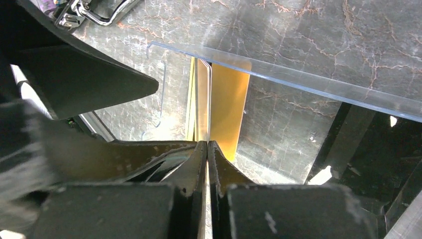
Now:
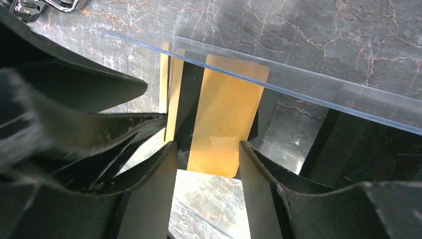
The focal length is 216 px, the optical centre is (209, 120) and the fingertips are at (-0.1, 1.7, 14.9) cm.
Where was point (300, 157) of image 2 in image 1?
[314, 151]
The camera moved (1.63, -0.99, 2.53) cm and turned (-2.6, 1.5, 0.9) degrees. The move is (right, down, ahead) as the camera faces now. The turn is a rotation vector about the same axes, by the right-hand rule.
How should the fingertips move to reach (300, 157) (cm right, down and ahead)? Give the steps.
In image 1: (314, 151)
Lens distortion: small
With the camera's turn undone = (314, 151) rotated by (2.6, -1.5, -0.9) degrees = (307, 139)
Disparity in y = 139 - 157 = -18 px
Pixels from centre = 139 - 120 = 19 px
Depth = (focal length × move down - pixels from centre × move ahead) / disparity = (216 × (-0.99) - 19 × 2.53) / (-18) = (-213.84 - 48.07) / (-18) = -261.91 / (-18) = 14.6 cm
Right of the camera = (x - centre x) × depth / focal length = (300 - 209) × 14.6 / 216 = 6.2 cm
Down from the camera = (y - centre y) × depth / focal length = (157 - 120) × 14.6 / 216 = 2.5 cm
Offset = (right, down, depth) - fingertips = (6.2, 2.5, 14.6) - (-0.1, 1.7, 14.9) = (6.3, 0.8, -0.3) cm
Between the fingers? no
